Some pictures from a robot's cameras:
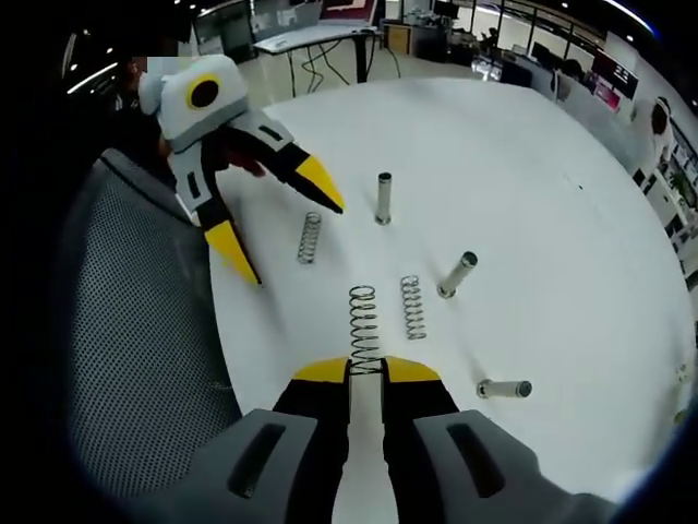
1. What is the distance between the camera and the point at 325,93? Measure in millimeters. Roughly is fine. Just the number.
434
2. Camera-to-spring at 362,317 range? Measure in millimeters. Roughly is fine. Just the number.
183
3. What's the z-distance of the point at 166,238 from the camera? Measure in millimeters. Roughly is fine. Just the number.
191
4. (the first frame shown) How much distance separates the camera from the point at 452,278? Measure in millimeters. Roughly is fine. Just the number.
167
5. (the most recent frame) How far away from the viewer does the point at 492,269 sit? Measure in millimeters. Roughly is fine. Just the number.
201
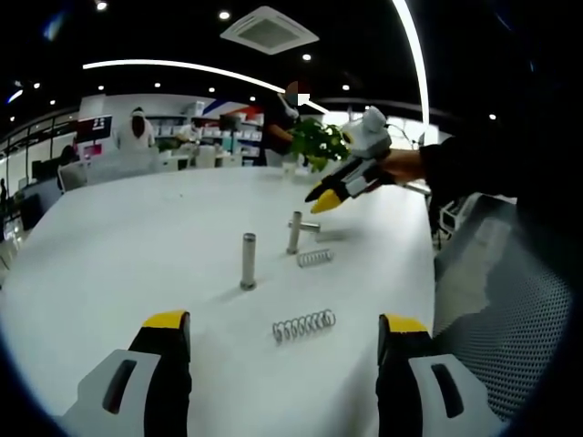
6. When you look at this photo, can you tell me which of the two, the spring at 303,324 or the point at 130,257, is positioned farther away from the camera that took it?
point at 130,257
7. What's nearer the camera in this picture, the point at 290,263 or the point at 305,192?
point at 290,263
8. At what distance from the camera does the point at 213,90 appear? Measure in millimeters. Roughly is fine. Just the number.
3613
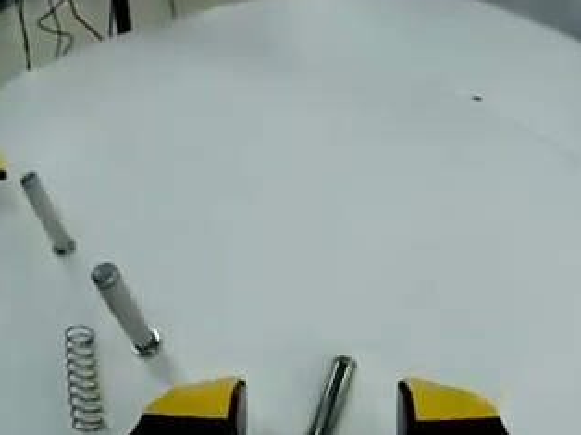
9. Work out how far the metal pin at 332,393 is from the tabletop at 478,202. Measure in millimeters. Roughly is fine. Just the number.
173
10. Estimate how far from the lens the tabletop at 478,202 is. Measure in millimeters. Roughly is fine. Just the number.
253
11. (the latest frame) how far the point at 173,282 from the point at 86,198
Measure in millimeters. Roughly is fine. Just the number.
111
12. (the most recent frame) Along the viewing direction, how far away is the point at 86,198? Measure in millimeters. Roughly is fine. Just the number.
260
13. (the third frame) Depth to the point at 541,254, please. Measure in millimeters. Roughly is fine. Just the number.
216
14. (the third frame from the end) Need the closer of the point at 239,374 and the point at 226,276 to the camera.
point at 239,374
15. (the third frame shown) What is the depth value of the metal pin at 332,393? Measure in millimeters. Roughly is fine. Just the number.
156
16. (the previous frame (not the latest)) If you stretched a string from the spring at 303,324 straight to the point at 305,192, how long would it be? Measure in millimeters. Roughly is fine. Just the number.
573
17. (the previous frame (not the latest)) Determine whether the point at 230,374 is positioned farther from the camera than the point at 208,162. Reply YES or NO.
NO
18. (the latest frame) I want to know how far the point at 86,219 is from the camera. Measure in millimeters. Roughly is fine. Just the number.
244
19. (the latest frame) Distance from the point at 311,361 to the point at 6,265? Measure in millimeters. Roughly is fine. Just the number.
208
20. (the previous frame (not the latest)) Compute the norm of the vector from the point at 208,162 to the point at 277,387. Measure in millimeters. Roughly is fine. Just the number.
2918
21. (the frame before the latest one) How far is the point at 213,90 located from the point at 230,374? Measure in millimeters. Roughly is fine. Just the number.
5216
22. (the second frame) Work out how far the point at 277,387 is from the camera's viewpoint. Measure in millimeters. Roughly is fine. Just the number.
93
